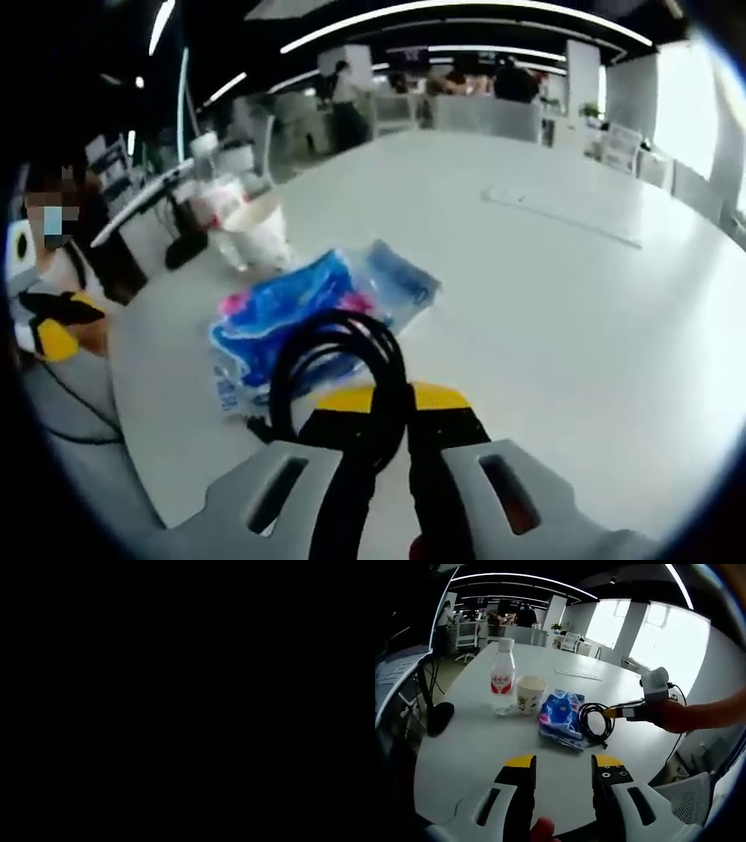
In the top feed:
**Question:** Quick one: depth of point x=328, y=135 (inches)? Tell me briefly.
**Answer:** In camera coordinates, point x=328, y=135 has a depth of 126.2 inches.

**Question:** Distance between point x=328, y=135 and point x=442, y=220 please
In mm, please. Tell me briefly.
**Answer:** Straight-line distance, point x=328, y=135 to point x=442, y=220: 3613 millimeters.

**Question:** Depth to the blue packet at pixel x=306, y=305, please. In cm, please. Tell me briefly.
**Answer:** Looking through the camera, the blue packet at pixel x=306, y=305 is about 18.5 centimeters away.

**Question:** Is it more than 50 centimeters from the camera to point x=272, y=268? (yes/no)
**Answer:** No.

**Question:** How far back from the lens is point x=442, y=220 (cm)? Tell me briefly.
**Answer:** Measured from the camera, point x=442, y=220 is 31.6 centimeters away.

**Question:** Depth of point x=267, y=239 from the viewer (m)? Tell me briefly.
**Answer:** Relative to the camera, point x=267, y=239 sits at a depth of 0.212 meters.

